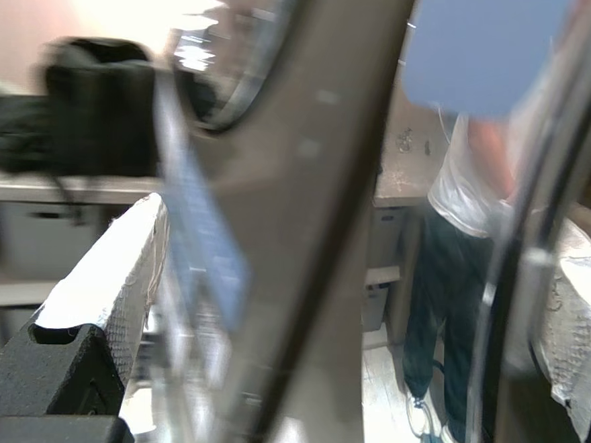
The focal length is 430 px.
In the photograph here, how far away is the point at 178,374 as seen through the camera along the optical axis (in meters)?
0.681

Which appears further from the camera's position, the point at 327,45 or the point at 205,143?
the point at 205,143

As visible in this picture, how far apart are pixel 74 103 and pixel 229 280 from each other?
2.286 ft

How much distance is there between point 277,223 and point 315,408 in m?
0.168

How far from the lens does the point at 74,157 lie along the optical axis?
101.7 cm

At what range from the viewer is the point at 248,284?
0.437 m

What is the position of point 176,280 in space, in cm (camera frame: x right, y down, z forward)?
(-17.4, 8.6, 63.5)

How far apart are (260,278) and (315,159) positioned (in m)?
0.135

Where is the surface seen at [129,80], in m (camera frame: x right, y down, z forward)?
(-0.387, -0.329, 1.012)

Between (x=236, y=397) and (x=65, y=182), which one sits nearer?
(x=236, y=397)

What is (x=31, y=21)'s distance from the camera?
3.764ft

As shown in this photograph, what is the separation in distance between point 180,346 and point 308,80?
1.516 feet

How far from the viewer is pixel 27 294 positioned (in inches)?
49.19

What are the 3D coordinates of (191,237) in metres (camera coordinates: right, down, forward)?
(-0.136, 0.021, 0.566)

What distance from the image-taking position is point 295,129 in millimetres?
361

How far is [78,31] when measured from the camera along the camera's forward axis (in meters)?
1.197

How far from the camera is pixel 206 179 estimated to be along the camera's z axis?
0.519 metres

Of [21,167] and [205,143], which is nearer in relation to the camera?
[205,143]

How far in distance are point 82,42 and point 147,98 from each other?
0.174 metres

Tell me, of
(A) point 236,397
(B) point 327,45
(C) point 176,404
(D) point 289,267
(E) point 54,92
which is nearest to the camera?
(B) point 327,45

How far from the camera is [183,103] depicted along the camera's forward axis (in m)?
0.608

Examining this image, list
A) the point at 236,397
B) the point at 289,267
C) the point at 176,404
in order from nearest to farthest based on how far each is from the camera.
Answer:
1. the point at 289,267
2. the point at 236,397
3. the point at 176,404

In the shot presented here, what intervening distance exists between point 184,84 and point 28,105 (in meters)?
0.597
